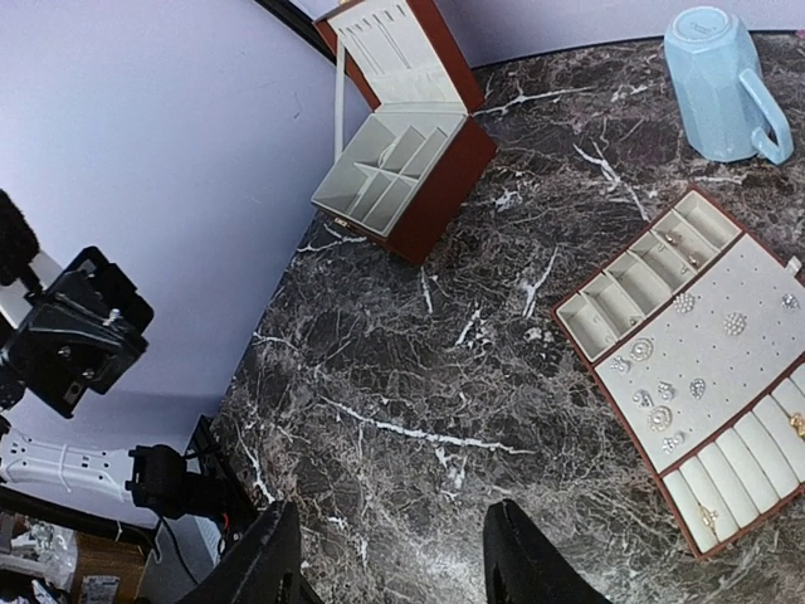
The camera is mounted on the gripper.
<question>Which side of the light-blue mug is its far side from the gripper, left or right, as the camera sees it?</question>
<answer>right</answer>
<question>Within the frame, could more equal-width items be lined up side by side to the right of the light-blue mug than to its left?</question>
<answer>no</answer>
